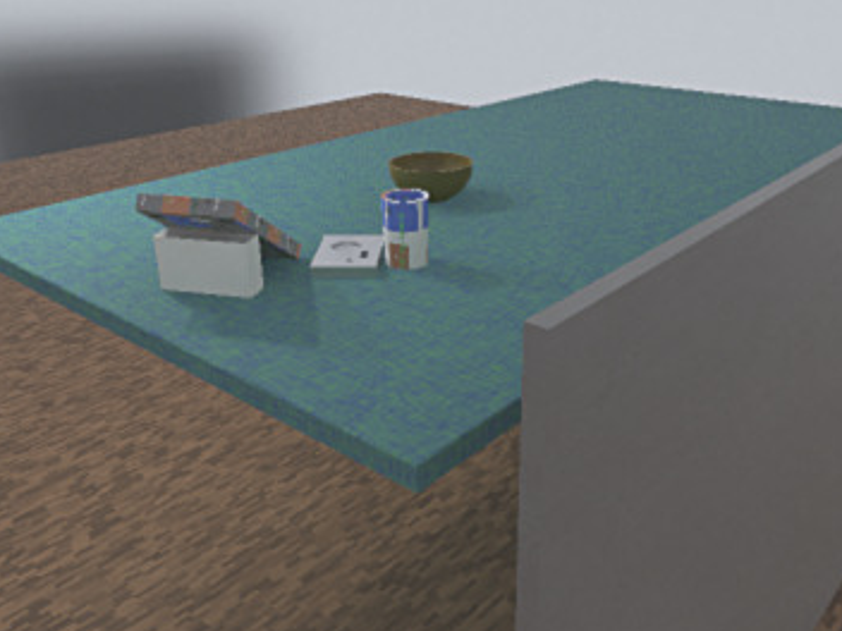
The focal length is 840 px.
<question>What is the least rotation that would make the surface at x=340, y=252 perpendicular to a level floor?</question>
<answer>87°</answer>
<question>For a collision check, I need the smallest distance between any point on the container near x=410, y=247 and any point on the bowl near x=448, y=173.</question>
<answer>20 cm</answer>
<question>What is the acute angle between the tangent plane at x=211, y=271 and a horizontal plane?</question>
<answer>90°</answer>
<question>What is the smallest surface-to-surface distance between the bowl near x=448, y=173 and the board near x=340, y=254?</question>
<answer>18 cm</answer>
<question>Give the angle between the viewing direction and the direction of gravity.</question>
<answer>65°</answer>
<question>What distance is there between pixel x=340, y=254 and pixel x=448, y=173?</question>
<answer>29 cm</answer>
